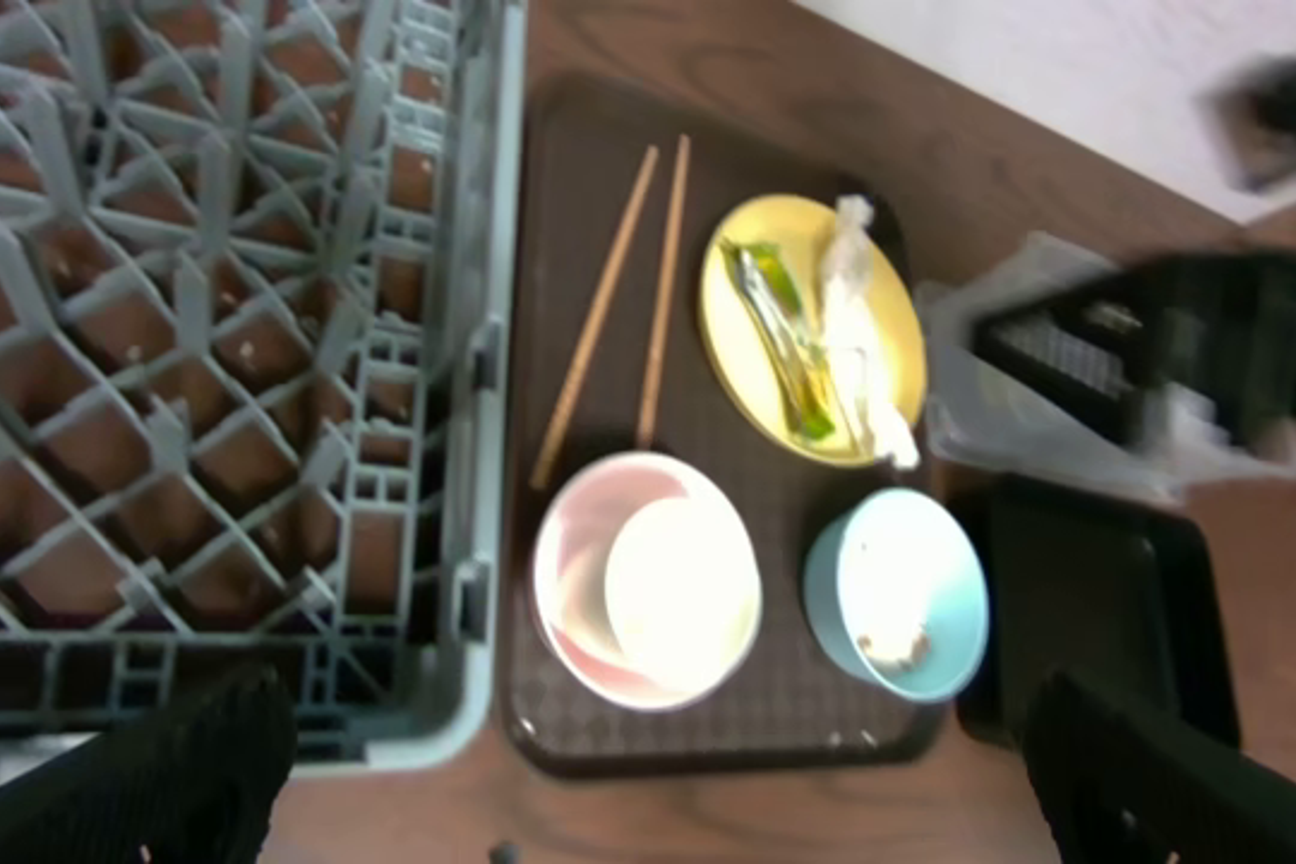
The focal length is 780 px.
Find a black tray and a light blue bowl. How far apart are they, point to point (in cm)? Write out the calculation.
Black tray: pixel (790, 716), depth ~ 44.4 cm
Light blue bowl: pixel (896, 519), depth ~ 48.7 cm
Gap across the image ~ 13.0 cm
Depth gap = 48.7 - 44.4 = 4.3 cm
Total distance = sqrt(gap across the image**2 + depth gap**2) = sqrt(13.0**2 + 4.3**2) = 13.7 cm
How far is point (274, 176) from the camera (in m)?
0.361
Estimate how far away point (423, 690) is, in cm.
30.3
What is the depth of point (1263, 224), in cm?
91.6
